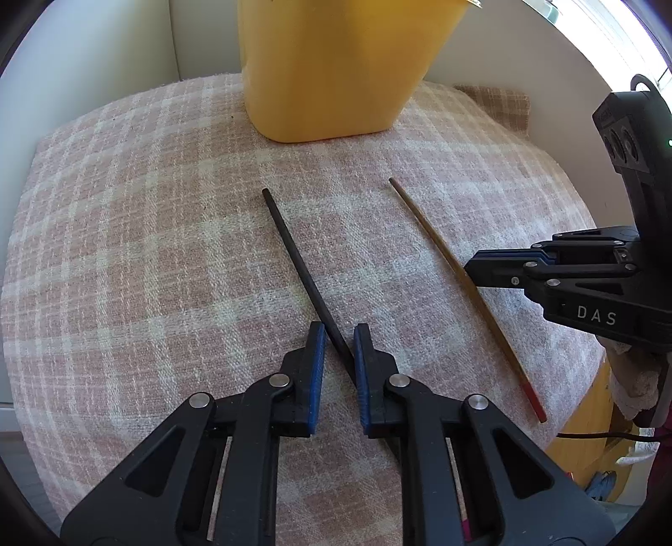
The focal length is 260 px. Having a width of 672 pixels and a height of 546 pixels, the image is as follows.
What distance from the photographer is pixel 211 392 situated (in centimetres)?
10.2

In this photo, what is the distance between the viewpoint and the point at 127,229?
11.8 centimetres

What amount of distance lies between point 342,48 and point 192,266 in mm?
136

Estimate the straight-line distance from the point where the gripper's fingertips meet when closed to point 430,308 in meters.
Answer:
0.06

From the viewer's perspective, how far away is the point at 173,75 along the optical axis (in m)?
0.30

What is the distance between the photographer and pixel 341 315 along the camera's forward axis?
0.13 metres

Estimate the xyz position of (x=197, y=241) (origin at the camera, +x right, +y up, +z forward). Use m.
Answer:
(-0.076, 0.013, 0.126)

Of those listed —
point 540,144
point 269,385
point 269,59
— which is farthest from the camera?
point 540,144

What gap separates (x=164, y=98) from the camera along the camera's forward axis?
0.16 metres

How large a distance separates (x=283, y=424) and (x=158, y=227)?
4.93 inches

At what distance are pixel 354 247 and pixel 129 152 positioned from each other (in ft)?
0.60

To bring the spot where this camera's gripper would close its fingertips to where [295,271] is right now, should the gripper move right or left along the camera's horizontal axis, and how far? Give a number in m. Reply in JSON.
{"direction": "left", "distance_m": 0.021}

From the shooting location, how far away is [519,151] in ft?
0.76

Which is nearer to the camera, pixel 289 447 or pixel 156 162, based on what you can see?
pixel 289 447

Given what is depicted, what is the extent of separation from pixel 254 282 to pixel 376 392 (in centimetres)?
8.1

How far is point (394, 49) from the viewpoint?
0.337 feet

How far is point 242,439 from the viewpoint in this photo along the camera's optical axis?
5.1 cm

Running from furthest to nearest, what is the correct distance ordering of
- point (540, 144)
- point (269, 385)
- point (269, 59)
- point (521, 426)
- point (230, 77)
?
point (540, 144), point (230, 77), point (521, 426), point (269, 59), point (269, 385)

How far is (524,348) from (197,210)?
0.23 m

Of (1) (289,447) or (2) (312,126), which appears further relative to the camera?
(2) (312,126)

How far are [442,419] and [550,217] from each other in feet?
0.85

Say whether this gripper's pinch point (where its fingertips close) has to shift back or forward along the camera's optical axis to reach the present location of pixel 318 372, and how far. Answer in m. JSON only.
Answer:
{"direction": "back", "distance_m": 0.046}

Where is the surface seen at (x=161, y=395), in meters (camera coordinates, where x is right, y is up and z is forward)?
(-0.086, -0.064, 0.094)

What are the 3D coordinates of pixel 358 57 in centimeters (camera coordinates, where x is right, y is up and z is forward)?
(1.1, 11.0, 10.4)

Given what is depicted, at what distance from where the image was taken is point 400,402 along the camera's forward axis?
69 mm

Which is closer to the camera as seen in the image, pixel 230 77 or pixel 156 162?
pixel 156 162

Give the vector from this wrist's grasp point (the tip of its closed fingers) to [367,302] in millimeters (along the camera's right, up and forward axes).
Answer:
(16, 16, 4)
